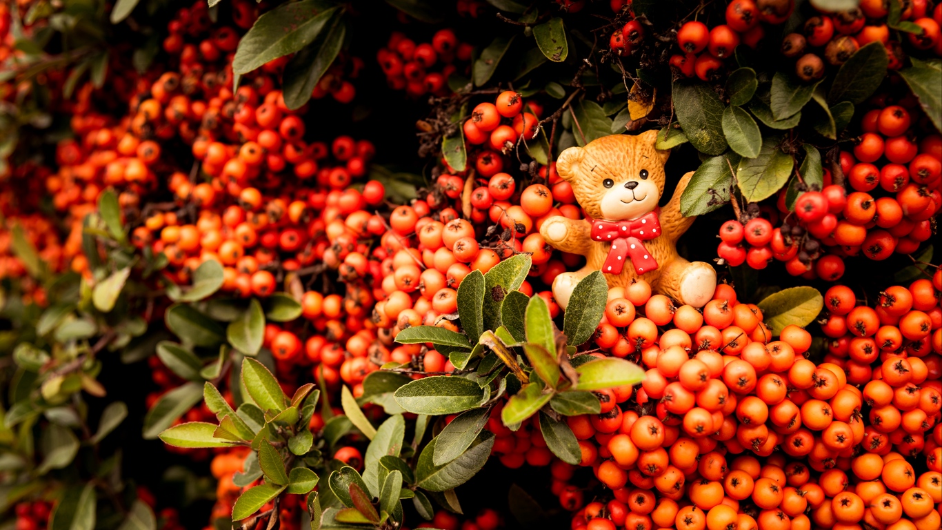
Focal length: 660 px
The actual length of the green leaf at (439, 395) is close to 2.1 centimeters.
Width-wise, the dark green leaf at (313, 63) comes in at 1.0 centimeters.
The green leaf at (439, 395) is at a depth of 15.8 centimeters.
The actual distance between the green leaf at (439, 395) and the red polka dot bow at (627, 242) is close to 6.0 centimeters.
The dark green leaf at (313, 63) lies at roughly 20.3 centimeters from the camera.
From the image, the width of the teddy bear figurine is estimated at 4.4 centimeters.
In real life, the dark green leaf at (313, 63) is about 3.3 centimeters long.
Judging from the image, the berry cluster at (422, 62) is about 2.8 centimeters long.
